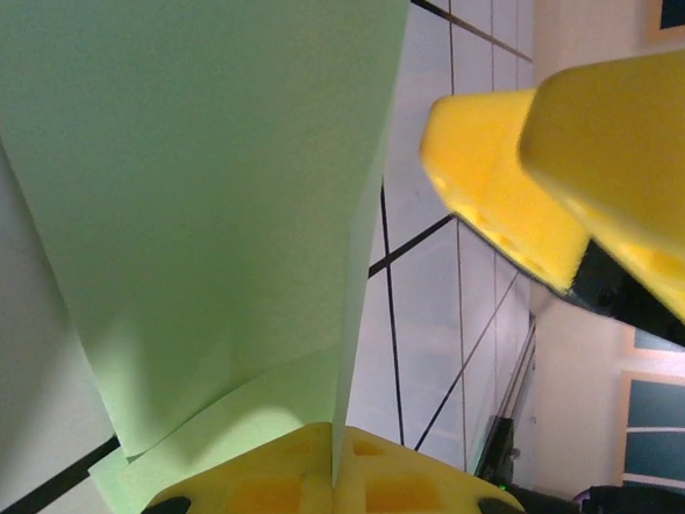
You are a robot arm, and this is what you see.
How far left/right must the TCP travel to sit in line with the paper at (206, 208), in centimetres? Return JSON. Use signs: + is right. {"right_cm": -2.6}
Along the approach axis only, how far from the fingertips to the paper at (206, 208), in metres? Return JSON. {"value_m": 0.026}
